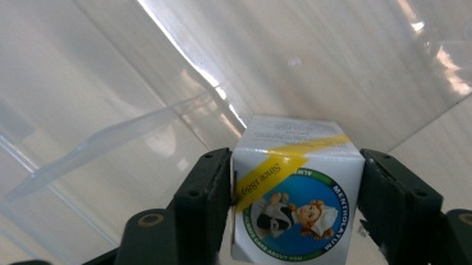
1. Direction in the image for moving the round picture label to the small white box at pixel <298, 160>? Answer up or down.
Up.
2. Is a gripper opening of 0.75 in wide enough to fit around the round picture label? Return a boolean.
False
